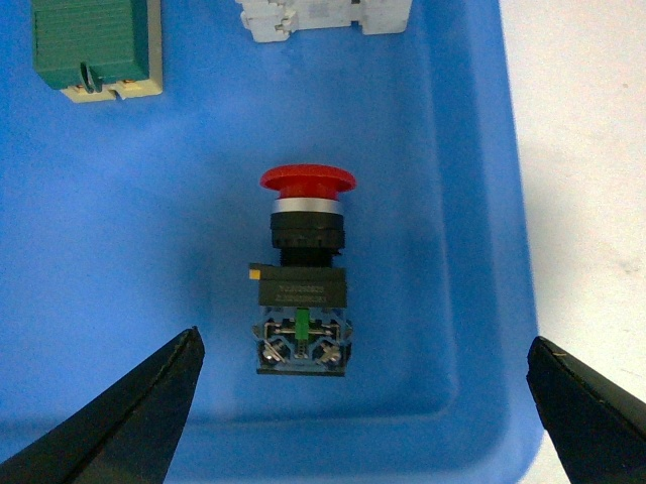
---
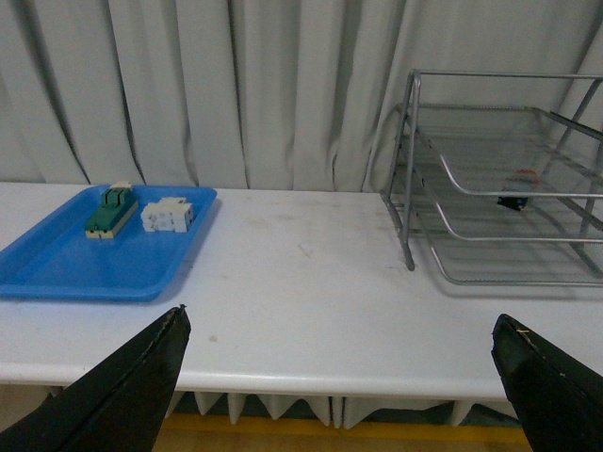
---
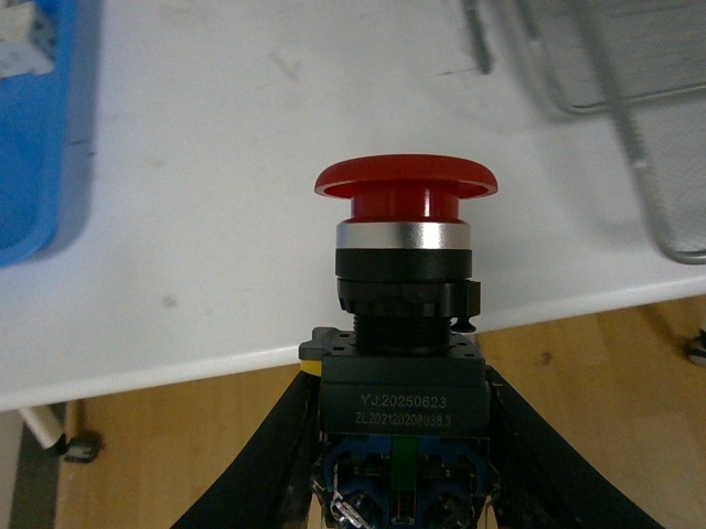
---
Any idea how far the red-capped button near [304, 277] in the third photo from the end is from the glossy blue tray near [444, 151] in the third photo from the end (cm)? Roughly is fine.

9 cm

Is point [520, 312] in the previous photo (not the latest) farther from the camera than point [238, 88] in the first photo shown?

yes

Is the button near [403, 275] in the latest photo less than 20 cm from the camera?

yes

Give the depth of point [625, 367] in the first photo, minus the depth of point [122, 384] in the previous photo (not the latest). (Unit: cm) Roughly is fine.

10 cm

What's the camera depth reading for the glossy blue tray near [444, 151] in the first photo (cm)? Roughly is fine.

18 cm

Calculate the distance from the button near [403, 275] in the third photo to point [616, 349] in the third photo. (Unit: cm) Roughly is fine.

103 cm

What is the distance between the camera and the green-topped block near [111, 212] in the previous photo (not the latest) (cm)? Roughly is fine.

64 cm

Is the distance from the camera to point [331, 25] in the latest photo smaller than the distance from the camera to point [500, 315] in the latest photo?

no

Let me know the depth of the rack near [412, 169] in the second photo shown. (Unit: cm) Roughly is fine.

55 cm

